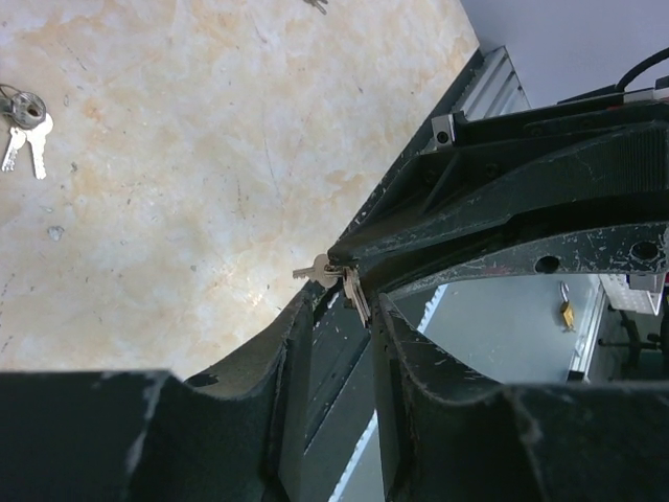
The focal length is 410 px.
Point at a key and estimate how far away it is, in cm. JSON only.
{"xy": [17, 136], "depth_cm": 24.0}
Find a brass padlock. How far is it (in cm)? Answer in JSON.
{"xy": [566, 309], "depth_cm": 72.5}
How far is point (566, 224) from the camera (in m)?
0.151
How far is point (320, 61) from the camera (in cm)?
40.1
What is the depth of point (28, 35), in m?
0.248
